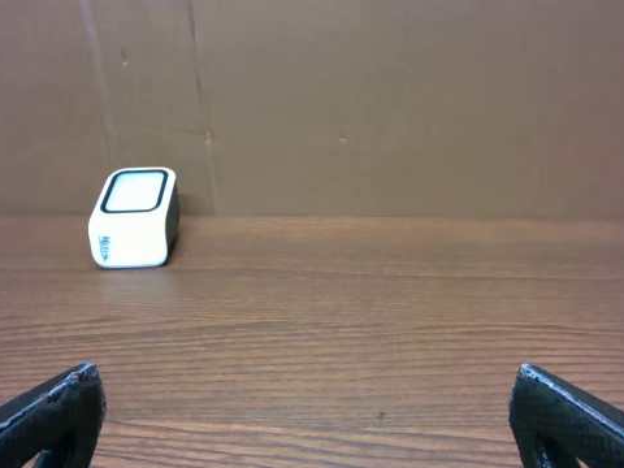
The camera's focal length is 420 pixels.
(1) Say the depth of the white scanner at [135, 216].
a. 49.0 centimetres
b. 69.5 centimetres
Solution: a
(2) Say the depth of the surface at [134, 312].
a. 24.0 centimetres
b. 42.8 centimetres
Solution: b
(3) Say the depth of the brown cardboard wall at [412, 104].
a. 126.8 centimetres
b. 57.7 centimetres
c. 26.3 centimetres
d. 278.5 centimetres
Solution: b
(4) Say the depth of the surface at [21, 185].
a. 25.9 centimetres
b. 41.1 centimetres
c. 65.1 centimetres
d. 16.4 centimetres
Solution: c
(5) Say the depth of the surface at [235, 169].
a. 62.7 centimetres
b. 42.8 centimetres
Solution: a
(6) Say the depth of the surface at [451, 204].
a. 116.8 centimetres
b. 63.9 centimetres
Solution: b
